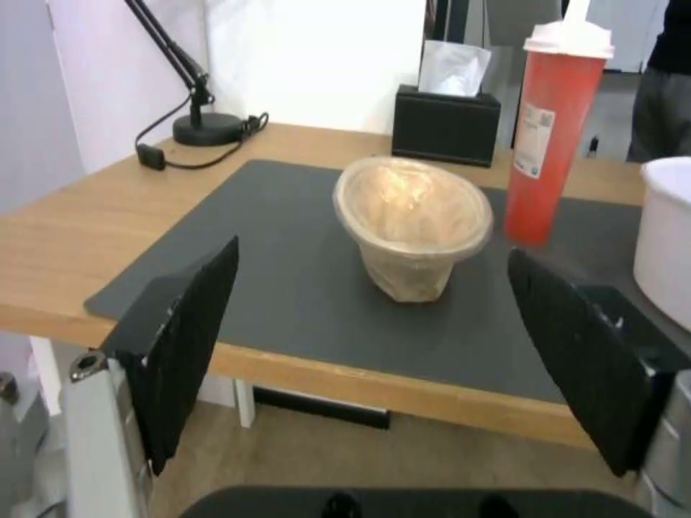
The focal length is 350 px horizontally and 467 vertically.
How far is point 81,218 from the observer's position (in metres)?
0.44

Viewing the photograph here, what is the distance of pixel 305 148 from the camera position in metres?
0.72

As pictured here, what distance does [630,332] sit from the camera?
0.07 meters

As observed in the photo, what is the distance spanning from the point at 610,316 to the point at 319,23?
0.84m

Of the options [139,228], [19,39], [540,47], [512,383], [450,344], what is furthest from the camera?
[19,39]

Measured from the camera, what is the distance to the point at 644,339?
2.88 inches

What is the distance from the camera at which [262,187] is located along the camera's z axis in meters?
0.54

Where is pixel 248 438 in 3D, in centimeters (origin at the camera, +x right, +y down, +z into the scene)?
(-31.7, 44.0, 114.9)

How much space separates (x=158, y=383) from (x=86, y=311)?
0.988 ft

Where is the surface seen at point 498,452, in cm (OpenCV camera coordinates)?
(50.4, 47.4, 114.1)

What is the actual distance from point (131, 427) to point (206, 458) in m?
1.18

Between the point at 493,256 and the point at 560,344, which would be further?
the point at 493,256

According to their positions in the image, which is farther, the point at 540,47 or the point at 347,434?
the point at 347,434

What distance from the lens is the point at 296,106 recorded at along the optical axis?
2.830 ft

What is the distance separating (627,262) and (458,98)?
1.201ft

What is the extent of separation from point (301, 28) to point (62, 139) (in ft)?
2.17

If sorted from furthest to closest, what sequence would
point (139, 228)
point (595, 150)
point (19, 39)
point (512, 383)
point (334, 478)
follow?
1. point (595, 150)
2. point (334, 478)
3. point (19, 39)
4. point (139, 228)
5. point (512, 383)

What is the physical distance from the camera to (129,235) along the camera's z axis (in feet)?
1.36

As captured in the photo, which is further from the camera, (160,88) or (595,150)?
(595,150)

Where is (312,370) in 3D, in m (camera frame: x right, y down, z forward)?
(-0.026, 0.065, 0.277)

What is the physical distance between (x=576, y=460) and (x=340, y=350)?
1.22 m

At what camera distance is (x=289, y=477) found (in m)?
1.06

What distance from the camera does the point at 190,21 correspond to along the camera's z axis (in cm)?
81.6
